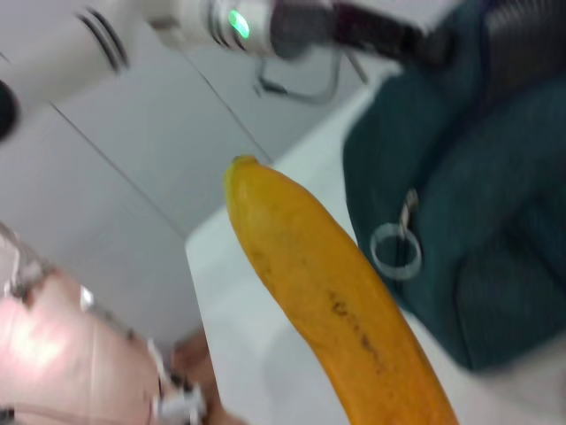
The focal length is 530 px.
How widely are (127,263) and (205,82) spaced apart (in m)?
0.591

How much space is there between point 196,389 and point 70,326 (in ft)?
2.443

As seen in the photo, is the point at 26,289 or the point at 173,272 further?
the point at 26,289

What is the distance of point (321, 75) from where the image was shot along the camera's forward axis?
159.6 cm

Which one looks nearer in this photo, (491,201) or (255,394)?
(491,201)

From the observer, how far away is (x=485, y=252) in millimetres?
294

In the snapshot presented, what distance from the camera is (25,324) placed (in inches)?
92.63

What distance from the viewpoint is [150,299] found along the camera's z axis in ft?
5.639

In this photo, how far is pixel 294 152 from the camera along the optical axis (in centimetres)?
80.2

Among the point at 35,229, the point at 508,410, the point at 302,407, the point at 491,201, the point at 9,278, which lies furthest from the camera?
the point at 9,278

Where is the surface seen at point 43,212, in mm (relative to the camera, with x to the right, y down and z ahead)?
(-663, -6, 1460)

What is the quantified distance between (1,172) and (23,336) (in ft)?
3.827

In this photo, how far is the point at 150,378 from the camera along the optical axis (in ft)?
5.811

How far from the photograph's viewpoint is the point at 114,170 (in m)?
1.488

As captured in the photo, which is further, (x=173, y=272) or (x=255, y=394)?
(x=173, y=272)

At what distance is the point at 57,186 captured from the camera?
4.753ft

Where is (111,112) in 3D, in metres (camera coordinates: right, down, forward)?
(-0.472, -0.272, 1.437)

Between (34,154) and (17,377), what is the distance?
1.113 m

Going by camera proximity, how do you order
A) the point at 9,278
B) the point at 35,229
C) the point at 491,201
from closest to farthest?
the point at 491,201 → the point at 35,229 → the point at 9,278

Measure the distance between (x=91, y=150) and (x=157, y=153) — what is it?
17.6cm

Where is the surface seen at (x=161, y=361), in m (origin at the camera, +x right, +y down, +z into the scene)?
(-0.429, 0.493, 1.810)

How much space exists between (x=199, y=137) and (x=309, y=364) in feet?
3.749

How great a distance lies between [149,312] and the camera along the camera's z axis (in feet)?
5.693
